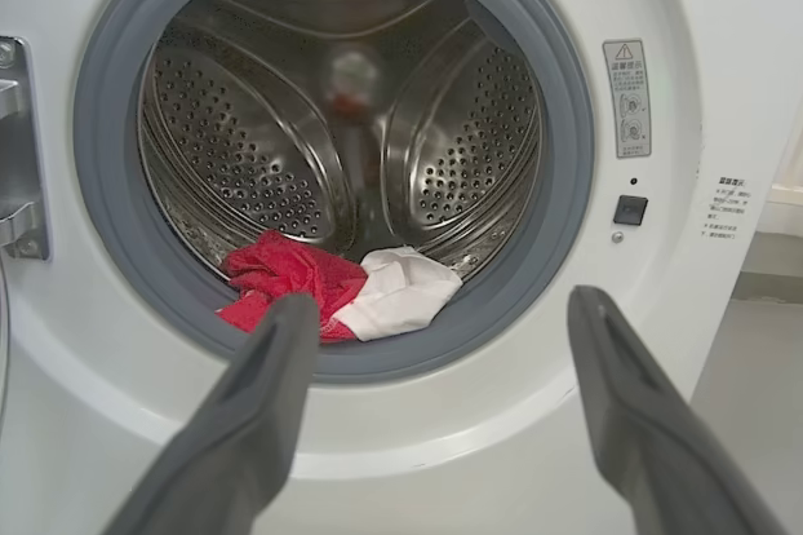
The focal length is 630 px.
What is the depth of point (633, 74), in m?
0.401
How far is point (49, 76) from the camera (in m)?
0.348
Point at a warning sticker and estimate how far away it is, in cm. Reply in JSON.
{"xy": [728, 203], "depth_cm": 43.0}
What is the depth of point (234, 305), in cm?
44.4
